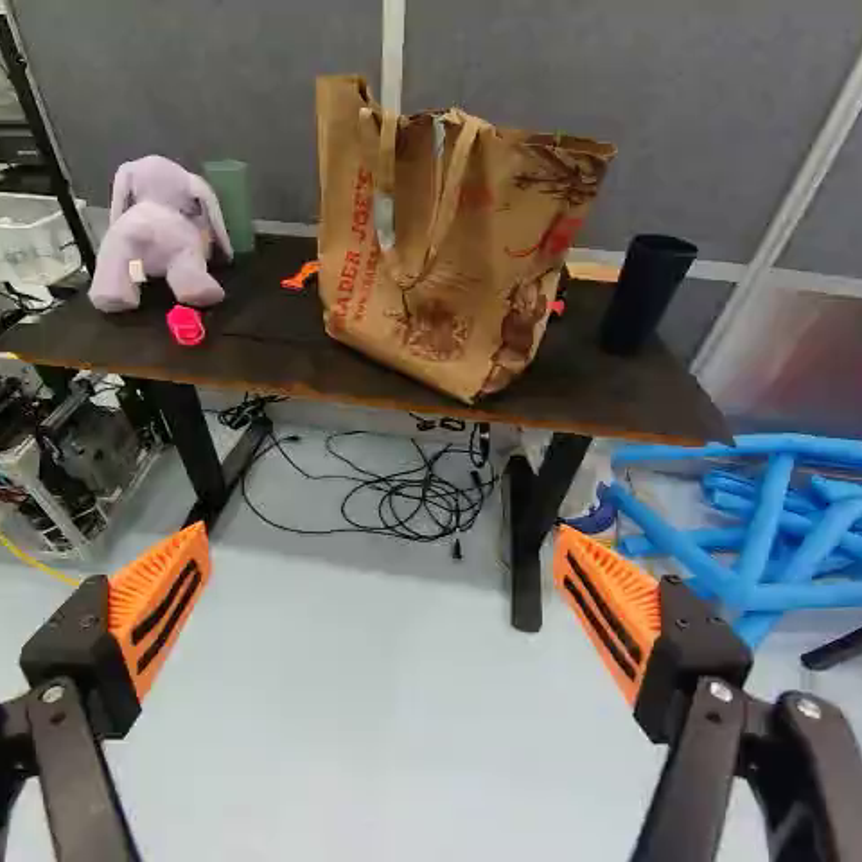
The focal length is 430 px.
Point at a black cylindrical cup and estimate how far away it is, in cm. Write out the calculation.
Pixel: (656, 268)
Endpoints: (619, 280), (665, 307)
Size in the image = √((665 − 619)² + (307 − 280)²) = 53 px
Physical size ≈ 7.8 cm
Distance from the camera = focal length × physical size / size in the image = 430 × 7.8 / 53 = 63.3 cm
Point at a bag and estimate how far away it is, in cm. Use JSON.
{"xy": [451, 216], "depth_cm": 48.3}
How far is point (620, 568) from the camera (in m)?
0.15
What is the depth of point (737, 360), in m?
1.13
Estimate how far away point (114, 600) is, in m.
0.13
